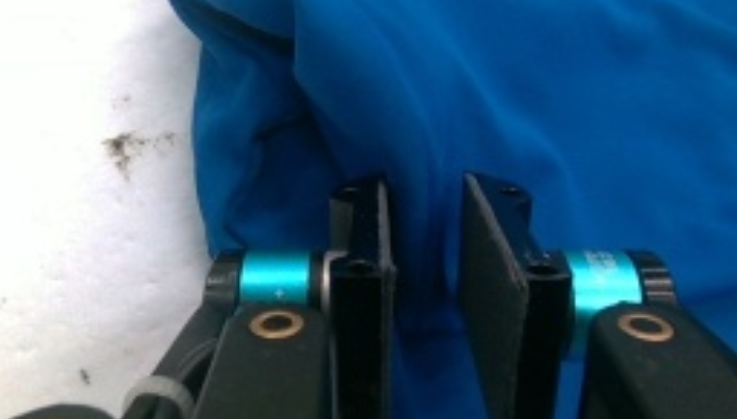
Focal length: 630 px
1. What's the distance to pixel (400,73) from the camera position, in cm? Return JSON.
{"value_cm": 10.5}
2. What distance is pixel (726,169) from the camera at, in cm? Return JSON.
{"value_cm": 13.4}
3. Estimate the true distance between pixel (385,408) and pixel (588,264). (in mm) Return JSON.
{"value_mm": 32}
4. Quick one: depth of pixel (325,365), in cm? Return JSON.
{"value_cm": 6.5}
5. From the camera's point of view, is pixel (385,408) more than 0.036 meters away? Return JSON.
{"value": true}
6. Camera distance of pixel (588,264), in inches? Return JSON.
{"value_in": 3.2}
